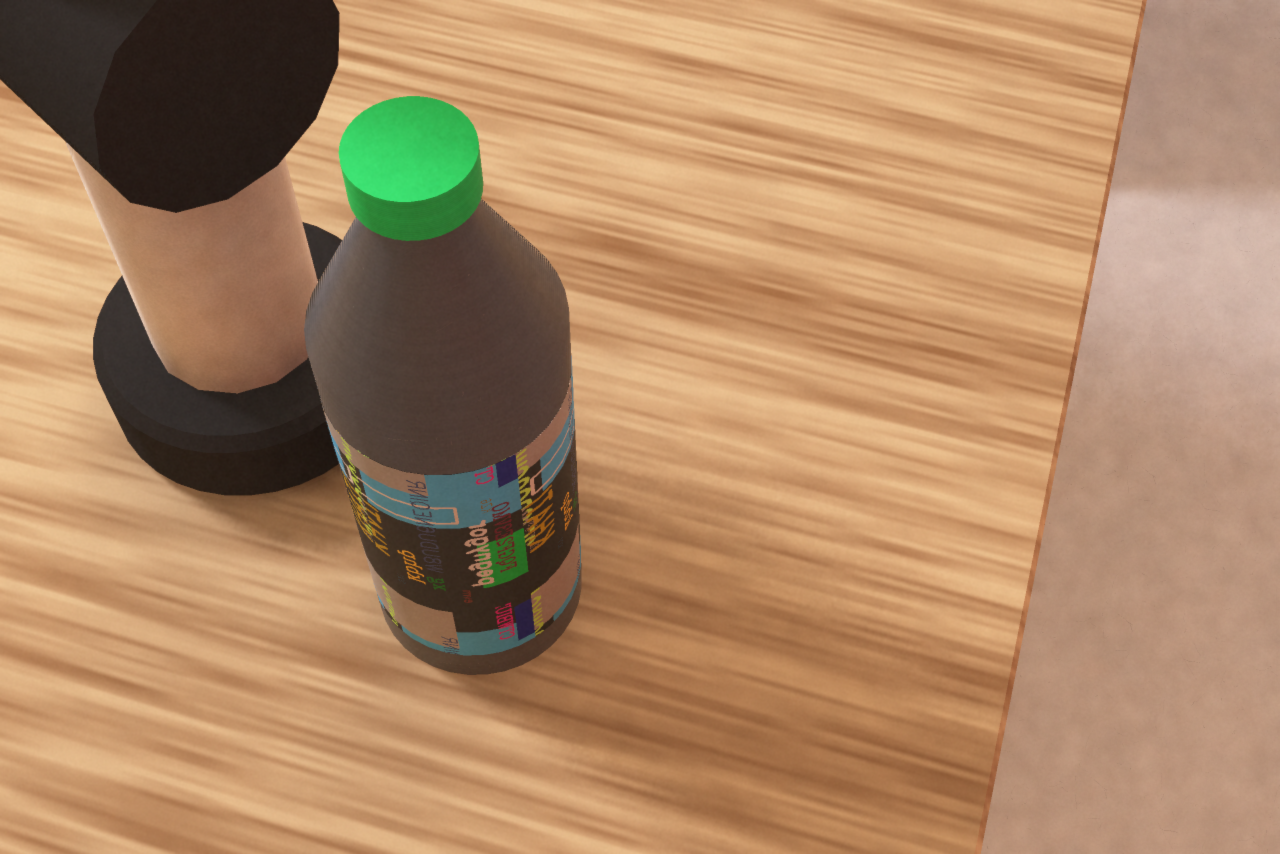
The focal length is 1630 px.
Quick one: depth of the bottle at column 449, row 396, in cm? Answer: 38.0 centimetres
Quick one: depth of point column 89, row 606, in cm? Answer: 51.8 centimetres
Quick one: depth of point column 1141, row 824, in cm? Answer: 129.7 centimetres
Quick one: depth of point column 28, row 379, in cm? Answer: 56.3 centimetres
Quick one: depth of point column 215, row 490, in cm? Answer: 53.3 centimetres
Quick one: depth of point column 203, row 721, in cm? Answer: 49.8 centimetres
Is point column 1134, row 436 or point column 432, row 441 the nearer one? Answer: point column 432, row 441
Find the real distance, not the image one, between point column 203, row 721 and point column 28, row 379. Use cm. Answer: 14.8 centimetres
